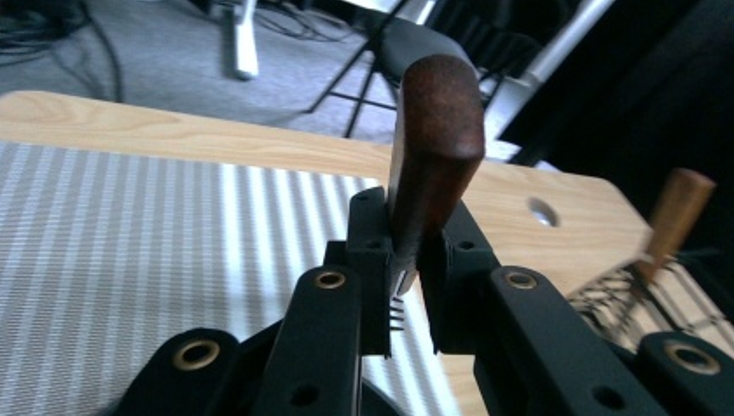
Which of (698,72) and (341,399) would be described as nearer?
(341,399)

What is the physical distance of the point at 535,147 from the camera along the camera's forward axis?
1.588 metres

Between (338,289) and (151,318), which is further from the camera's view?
(151,318)

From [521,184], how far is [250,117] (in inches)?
40.85

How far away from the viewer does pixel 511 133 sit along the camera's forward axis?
5.281 feet

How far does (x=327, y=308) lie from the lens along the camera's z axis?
2.49 inches

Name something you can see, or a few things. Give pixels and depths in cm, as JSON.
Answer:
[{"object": "fork", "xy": [430, 151], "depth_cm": 5.9}]

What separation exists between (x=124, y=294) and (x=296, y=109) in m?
1.289

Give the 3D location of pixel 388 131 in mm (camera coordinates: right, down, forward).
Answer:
(90, -314, 1569)

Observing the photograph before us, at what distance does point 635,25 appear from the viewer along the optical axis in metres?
1.266

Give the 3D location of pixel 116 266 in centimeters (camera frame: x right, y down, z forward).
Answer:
(-15.6, 3.6, 23.4)

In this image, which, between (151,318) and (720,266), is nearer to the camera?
(151,318)

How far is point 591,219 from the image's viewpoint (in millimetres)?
532

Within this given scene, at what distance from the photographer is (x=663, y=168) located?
51.82 inches

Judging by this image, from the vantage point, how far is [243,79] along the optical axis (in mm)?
1425

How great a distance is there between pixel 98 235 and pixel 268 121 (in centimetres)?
114.6

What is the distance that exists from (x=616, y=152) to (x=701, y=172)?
293 millimetres

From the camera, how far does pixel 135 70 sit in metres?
1.228
